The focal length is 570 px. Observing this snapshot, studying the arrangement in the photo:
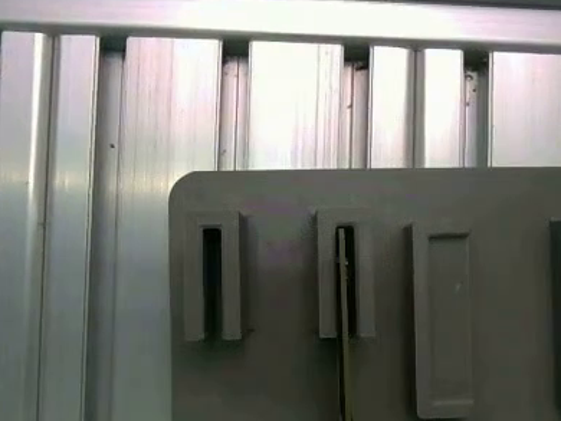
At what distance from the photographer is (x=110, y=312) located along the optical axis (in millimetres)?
185

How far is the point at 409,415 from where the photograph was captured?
0.556 feet

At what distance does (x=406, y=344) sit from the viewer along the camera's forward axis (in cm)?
17.1

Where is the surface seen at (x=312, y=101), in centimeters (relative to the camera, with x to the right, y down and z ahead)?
(1.1, -3.6, 18.9)

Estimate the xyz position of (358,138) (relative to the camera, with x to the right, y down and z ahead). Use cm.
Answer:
(2.6, -2.4, 18.9)

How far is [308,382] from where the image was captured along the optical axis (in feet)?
0.562

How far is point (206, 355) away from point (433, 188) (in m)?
0.087

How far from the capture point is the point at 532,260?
17.3 cm

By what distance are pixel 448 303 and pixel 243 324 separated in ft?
0.198

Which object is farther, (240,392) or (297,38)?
(297,38)

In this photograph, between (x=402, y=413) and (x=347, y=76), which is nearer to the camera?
(x=402, y=413)

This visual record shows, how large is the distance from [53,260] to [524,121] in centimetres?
16.1

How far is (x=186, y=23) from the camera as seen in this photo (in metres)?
0.192

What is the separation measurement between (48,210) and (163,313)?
1.98 inches

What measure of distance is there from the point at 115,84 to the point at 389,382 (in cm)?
13.1

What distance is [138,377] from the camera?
0.180 m

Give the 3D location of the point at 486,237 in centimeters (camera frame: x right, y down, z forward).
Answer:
(6.4, 0.9, 17.4)

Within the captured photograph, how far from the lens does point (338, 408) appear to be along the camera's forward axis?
0.558 feet

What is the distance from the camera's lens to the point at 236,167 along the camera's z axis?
0.622 feet

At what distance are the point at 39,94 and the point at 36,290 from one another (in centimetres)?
6.4
